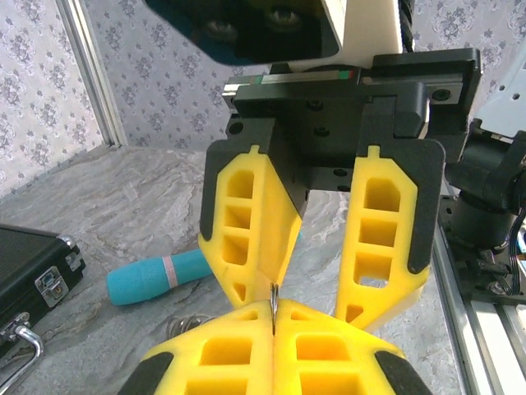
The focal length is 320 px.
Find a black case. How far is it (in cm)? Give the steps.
Pixel: (43, 265)
Endpoints: (42, 231), (42, 316)
Span in the image = 316 − 231 = 85 px
Physical span ≈ 9.6 cm
Distance from the camera = focal length × physical span / span in the image = 320 × 9.6 / 85 = 36.1 cm
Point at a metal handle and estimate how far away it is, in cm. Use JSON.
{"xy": [17, 331], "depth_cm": 30.6}
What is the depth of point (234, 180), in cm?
12.3
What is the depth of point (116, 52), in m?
0.737
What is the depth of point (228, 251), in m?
0.121
